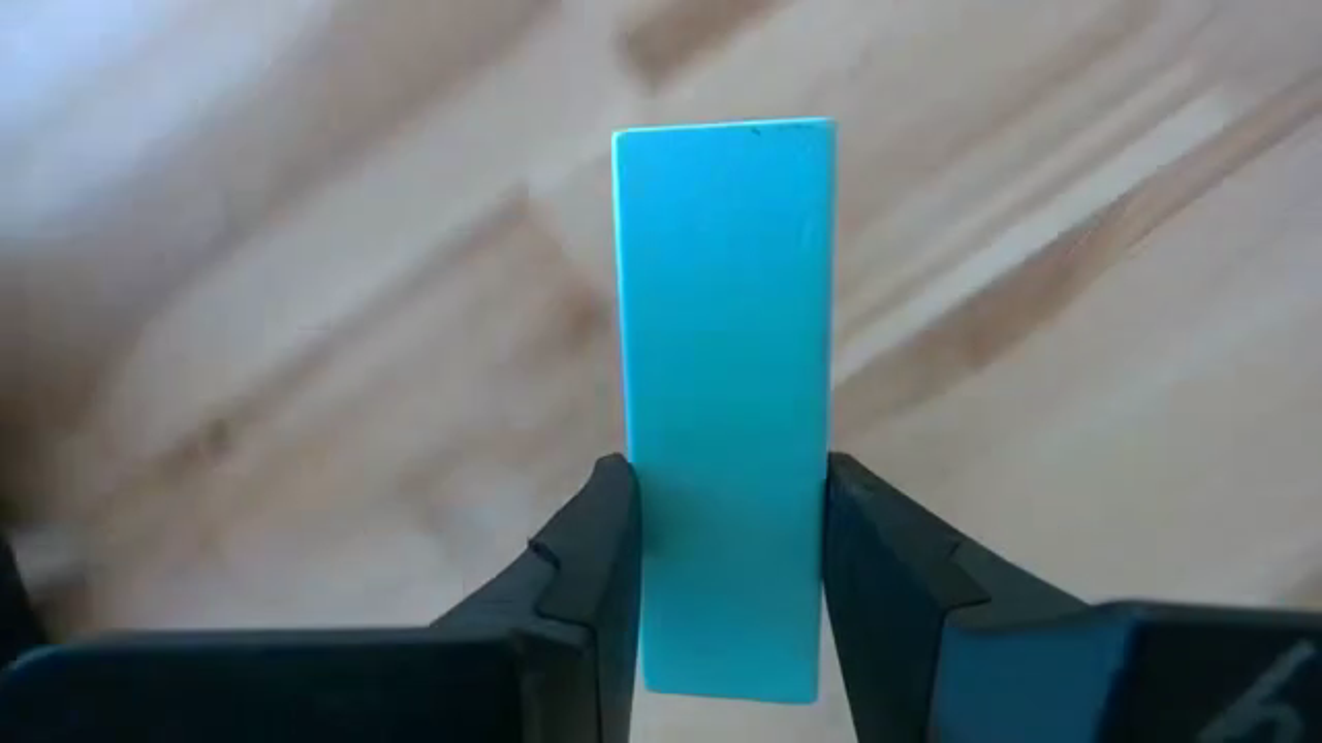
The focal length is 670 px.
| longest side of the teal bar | 8.5 cm. |
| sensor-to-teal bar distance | 8.9 cm. |
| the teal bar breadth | 2.8 cm. |
